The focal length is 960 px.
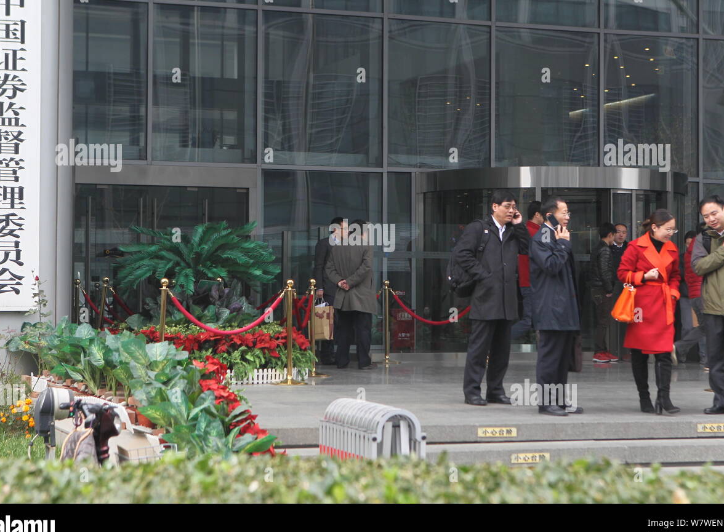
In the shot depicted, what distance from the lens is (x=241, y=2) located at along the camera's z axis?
615 inches

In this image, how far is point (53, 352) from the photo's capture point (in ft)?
31.4

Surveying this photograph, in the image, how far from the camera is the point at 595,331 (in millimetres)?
14220

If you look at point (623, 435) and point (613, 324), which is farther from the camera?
point (613, 324)

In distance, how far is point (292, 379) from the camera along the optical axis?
37.1 ft

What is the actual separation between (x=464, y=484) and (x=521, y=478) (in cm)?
28

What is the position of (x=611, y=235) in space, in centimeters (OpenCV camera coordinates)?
(349, -42, 1346)

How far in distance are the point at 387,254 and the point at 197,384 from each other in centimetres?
842

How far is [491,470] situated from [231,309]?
841 centimetres

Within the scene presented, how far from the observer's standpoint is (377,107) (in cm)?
1595

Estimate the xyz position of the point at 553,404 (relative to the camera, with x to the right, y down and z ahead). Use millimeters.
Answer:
(1687, 1224, 8463)

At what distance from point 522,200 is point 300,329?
372cm

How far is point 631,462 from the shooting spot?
7377 millimetres

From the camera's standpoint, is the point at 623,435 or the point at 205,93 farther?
the point at 205,93

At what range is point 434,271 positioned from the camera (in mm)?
14602

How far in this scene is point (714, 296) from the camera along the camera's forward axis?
858 cm

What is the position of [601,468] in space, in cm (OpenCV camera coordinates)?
(100, 85, 404)

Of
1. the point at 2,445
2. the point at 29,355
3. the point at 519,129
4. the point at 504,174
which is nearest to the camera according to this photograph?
the point at 2,445

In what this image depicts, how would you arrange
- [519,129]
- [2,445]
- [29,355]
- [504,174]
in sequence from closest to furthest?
[2,445] < [29,355] < [504,174] < [519,129]

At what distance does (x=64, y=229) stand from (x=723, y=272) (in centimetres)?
735

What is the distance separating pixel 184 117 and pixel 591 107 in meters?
6.96

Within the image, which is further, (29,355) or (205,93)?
(205,93)

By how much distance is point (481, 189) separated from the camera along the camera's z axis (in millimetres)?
14061
